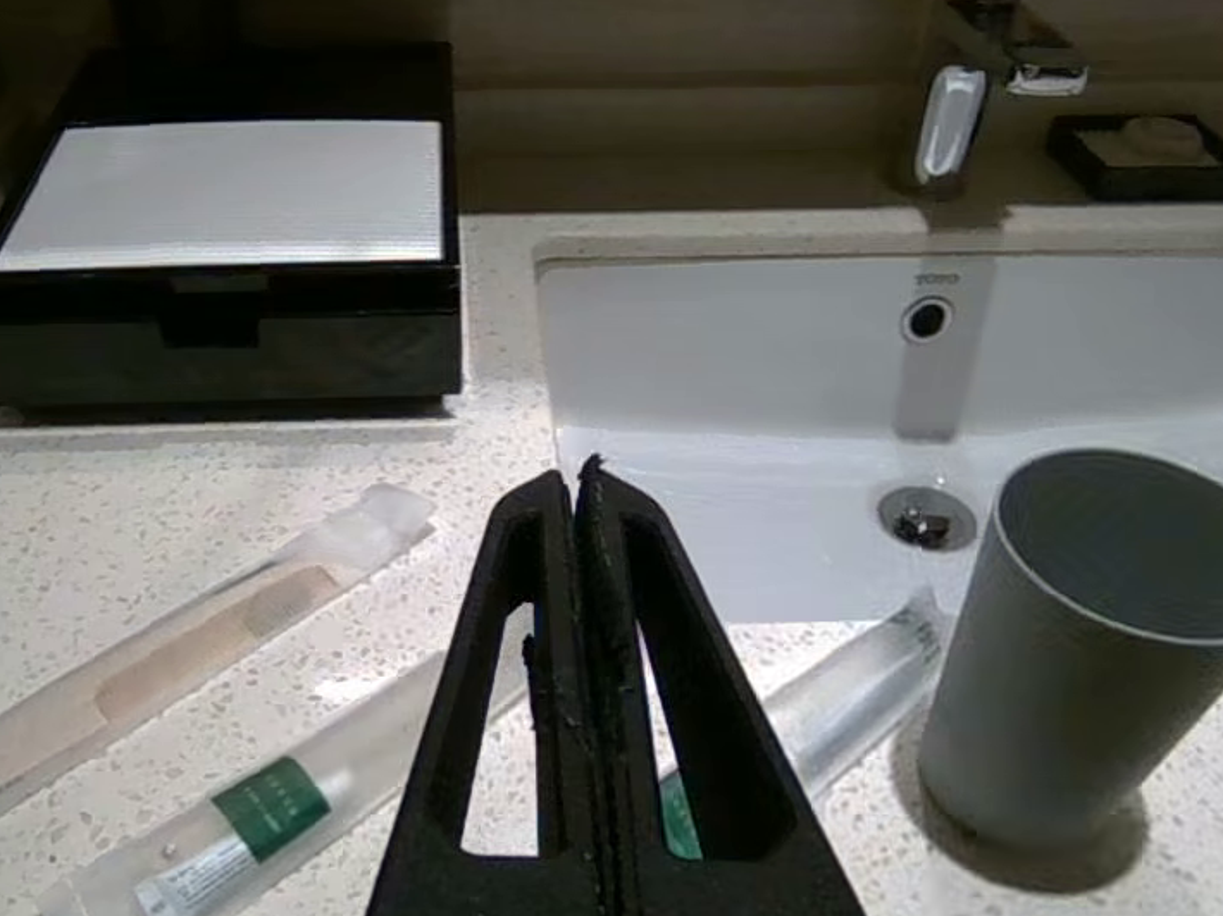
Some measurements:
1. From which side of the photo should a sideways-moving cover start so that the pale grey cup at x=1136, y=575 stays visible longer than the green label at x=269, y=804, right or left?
left
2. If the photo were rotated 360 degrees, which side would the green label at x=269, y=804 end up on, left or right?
left
